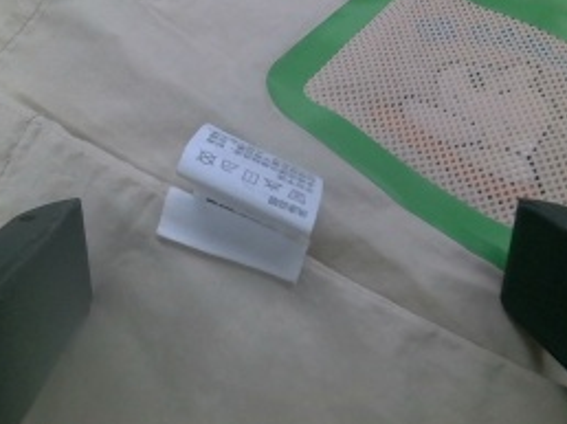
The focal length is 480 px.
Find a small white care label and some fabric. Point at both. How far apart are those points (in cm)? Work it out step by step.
Small white care label: at (207, 220), depth: about 10.0 cm
Fabric: at (372, 361), depth: about 8.7 cm
Difference across the image: about 4.0 cm
Depth difference = 10.0 - 8.7 = 1.3 cm
Distance = sqrt(difference across the image^2 + depth difference^2) = sqrt(4.0^2 + 1.3^2) = 4.2 cm
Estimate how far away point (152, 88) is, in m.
0.112
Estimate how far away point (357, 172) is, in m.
0.106
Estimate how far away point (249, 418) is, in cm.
8.4
